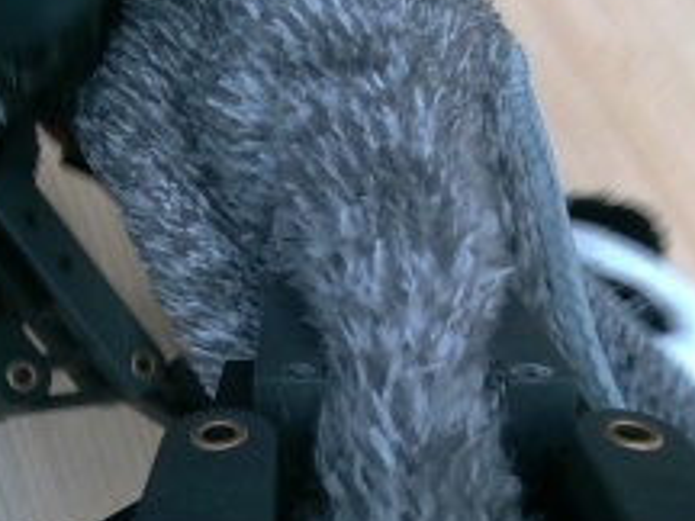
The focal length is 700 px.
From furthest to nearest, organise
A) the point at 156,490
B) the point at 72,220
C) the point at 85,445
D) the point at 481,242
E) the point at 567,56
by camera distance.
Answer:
the point at 567,56 > the point at 72,220 > the point at 85,445 > the point at 481,242 > the point at 156,490

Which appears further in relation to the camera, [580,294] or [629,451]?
[580,294]

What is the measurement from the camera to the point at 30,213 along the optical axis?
12.5 centimetres

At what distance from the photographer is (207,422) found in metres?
0.074

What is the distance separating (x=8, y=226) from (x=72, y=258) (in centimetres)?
1.2

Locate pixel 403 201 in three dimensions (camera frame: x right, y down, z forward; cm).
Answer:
(0.7, -0.7, 8.8)

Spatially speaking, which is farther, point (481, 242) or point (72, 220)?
point (72, 220)

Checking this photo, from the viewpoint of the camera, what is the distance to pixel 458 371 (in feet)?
0.253

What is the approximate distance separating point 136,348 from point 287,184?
0.056 m

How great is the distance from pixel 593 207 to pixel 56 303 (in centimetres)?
14.7

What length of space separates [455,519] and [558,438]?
0.016 m

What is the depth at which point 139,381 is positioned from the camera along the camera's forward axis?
0.125 metres

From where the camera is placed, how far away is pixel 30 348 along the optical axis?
4.73 inches

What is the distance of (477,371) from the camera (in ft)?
0.256

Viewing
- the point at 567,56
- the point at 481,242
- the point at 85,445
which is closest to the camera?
the point at 481,242

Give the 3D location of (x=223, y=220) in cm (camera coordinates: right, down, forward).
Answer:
(-1.8, -0.6, 10.1)

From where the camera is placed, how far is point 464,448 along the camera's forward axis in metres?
0.074

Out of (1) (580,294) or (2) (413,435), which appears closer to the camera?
(2) (413,435)

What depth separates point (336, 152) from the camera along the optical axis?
0.301 feet

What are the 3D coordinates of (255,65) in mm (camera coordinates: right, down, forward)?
(-13, -27, 97)

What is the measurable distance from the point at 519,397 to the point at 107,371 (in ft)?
0.266

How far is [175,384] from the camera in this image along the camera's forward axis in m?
0.121
